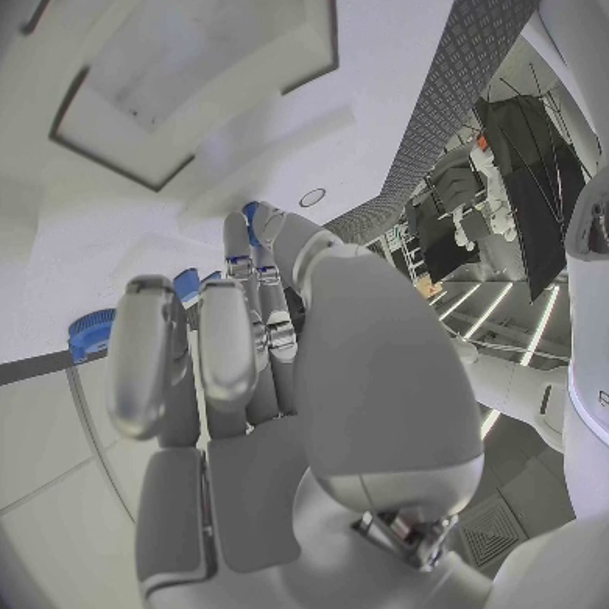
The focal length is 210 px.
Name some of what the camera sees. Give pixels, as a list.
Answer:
- blue gear (92, 334)

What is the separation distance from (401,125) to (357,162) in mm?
37

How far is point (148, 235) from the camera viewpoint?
3.83 inches

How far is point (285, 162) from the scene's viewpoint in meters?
0.10

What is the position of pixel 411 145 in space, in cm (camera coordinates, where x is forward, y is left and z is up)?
(14.8, -9.3, 11.1)

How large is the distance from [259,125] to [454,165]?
1.74m

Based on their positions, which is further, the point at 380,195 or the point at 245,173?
the point at 380,195

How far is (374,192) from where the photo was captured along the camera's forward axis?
0.677 ft

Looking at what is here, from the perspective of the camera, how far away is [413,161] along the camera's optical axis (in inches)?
7.00

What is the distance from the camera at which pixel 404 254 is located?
2.83 m

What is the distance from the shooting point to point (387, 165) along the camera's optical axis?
15.9 centimetres

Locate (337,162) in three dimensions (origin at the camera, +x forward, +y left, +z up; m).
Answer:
(0.120, -0.020, 0.072)

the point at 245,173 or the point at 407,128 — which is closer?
the point at 245,173

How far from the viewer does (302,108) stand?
70 mm

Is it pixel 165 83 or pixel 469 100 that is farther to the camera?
pixel 469 100

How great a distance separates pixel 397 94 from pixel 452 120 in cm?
10.1

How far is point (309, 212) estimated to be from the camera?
17.4 centimetres

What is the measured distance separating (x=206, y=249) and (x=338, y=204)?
124 mm
